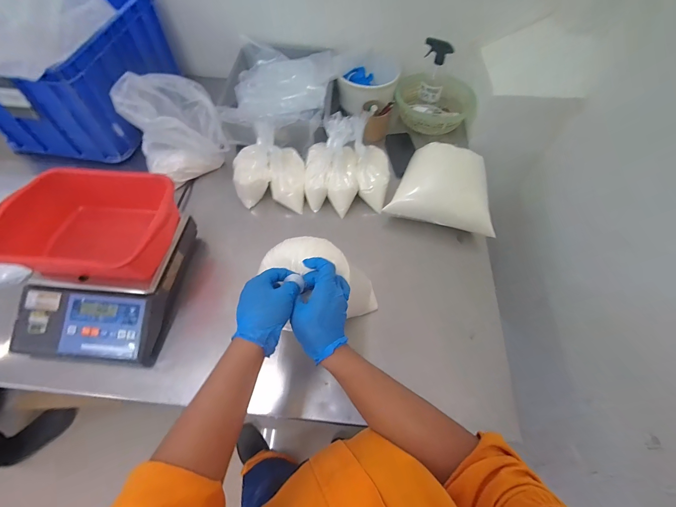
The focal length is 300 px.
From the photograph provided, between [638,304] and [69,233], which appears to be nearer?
[638,304]

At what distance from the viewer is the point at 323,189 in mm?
794

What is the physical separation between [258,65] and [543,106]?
0.885m

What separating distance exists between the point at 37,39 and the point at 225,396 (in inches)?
31.37

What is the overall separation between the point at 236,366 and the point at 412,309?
46.6 centimetres

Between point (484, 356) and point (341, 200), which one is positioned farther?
point (341, 200)

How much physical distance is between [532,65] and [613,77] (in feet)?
1.042

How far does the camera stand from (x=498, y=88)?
3.874 ft

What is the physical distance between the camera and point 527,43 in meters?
0.999

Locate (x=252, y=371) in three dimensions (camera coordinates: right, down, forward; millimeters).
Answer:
(-107, 147, 379)

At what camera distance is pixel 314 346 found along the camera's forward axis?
16.61 inches

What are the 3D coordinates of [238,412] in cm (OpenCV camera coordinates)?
(-11.7, 18.7, 35.7)

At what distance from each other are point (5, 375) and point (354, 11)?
51.97 inches

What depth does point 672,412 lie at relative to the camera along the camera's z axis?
0.556 metres

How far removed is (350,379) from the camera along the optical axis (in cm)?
41.4

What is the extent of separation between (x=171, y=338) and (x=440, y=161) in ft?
2.390

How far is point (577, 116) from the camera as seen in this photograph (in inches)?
31.02

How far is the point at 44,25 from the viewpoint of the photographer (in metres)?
0.624

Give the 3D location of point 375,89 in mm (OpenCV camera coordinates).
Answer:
(115, -499, 923)

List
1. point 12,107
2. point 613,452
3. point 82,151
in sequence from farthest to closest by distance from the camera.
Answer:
point 82,151 > point 12,107 > point 613,452

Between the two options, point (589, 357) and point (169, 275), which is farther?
point (589, 357)

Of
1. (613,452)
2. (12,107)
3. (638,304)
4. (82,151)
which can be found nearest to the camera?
(638,304)

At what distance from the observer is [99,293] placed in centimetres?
58.6
